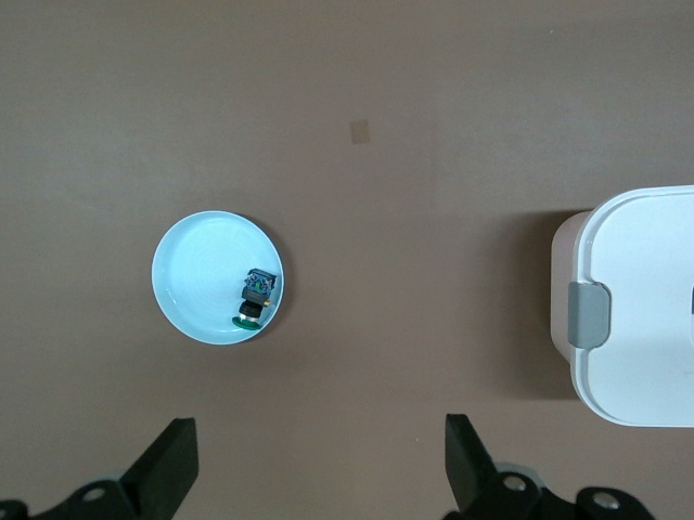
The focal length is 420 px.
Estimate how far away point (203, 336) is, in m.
0.585
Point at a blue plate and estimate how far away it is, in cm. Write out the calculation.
Position in the image: (206, 255)
Edge pixels: (217, 211), (217, 343)
Apparent size = 343 - 211 = 132 px
Physical size ≈ 18.2 cm
Distance = focal length * physical size / apparent size = 420 * 18.2 / 132 = 57.9 cm
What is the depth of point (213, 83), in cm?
55.3
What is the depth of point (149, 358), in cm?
61.1
